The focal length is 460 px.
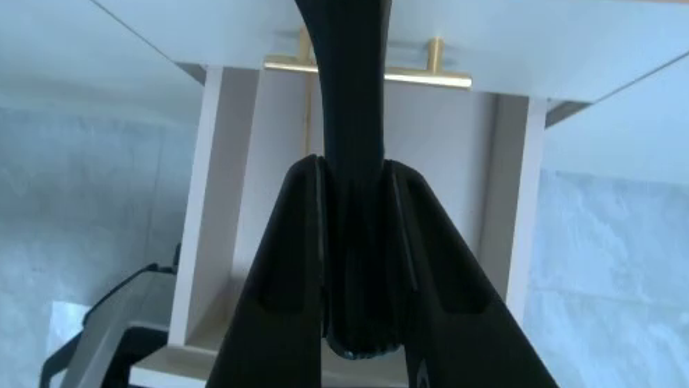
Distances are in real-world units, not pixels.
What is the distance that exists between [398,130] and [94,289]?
2.632 feet

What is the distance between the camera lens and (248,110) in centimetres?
58.1

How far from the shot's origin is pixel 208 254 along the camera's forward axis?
51.4cm

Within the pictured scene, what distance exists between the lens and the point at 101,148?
97.9 cm

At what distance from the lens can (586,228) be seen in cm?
89.5

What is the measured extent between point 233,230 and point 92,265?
0.584 m

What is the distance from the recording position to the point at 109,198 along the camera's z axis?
0.981 metres

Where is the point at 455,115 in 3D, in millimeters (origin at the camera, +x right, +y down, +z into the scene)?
(140, -101, 592)

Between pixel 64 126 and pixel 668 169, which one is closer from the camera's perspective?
pixel 668 169

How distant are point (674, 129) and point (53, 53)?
640mm

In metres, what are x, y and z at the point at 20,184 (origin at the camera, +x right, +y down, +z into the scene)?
(-0.743, -0.021, 1.000)

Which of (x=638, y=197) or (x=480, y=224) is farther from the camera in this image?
(x=638, y=197)

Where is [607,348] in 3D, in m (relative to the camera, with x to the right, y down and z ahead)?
(0.499, 0.293, 0.899)

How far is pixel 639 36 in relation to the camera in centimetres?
27.3

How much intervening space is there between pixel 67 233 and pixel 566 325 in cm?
106.3

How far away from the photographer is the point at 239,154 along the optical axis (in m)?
0.570

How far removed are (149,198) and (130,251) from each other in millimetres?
125

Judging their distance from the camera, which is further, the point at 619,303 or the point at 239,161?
the point at 619,303

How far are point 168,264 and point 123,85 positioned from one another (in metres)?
0.494

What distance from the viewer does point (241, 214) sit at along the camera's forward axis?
60.7 centimetres

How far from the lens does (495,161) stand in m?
0.560
